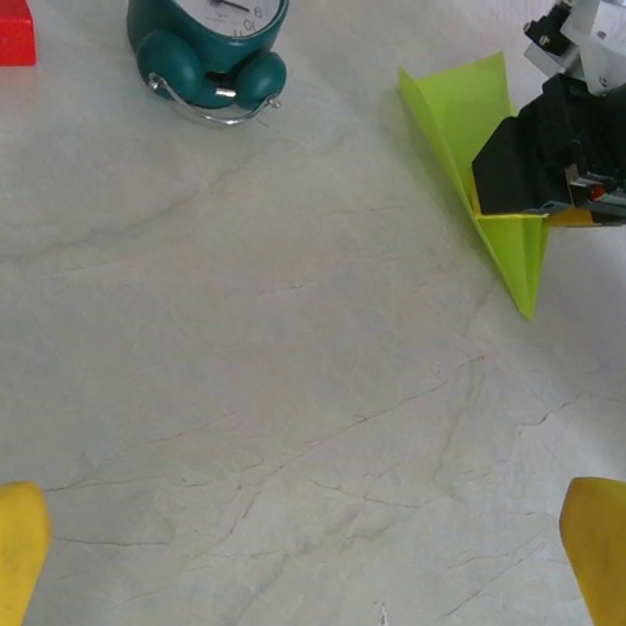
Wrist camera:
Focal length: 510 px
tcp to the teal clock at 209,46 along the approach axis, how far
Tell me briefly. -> Estimated 23.3 centimeters.
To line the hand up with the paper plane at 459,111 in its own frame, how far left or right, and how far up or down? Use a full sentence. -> The gripper should go 12.0 centimeters to the right and 4.2 centimeters up.
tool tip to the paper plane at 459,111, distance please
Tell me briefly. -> Distance is 36.3 centimeters.
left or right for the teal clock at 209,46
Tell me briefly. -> Easy: left.
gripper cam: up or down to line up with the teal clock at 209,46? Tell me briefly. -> Camera frame says up.
